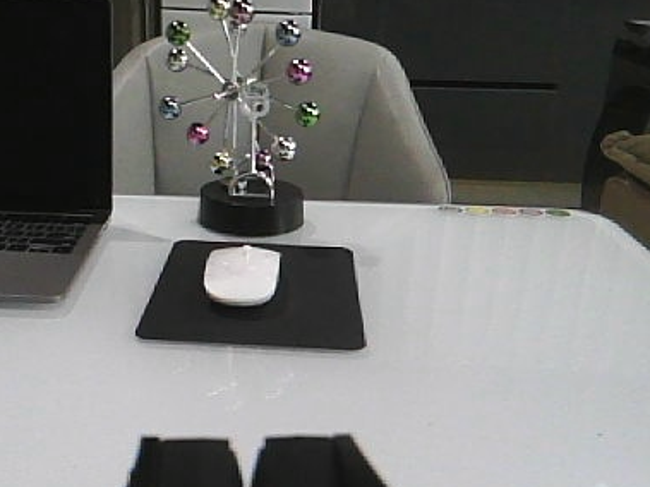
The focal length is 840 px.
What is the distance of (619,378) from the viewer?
58.1 centimetres

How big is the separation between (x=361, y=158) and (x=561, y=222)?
25.5 centimetres

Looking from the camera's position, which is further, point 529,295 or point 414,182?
point 414,182

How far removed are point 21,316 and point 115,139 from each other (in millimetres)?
402

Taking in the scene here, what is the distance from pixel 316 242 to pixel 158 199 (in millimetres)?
198

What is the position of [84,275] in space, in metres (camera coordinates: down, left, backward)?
(0.026, 0.198, -0.681)

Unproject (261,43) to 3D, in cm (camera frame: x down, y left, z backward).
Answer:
(-25.4, 8.1, -108.1)

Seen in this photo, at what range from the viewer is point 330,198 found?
3.499 ft

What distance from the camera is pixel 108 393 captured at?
0.508 m

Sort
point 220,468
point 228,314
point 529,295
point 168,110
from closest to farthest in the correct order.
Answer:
point 220,468
point 228,314
point 529,295
point 168,110

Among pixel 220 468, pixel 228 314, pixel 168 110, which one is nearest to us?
pixel 220 468

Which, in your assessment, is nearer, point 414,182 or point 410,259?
point 410,259

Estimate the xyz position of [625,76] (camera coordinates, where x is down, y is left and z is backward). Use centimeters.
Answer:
(-40.9, -73.0, -220.2)

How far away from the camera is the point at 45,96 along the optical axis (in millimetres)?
785

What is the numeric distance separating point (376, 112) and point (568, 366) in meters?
0.508

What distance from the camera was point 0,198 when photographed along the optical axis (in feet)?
2.625

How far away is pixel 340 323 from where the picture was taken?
0.625 metres

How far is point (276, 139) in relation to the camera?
0.795 meters

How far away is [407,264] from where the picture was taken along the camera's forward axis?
75.2 centimetres

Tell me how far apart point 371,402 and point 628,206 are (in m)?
1.267

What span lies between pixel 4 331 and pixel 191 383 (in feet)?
0.497

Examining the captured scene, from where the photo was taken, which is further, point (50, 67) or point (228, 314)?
point (50, 67)

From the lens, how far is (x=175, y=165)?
41.49 inches
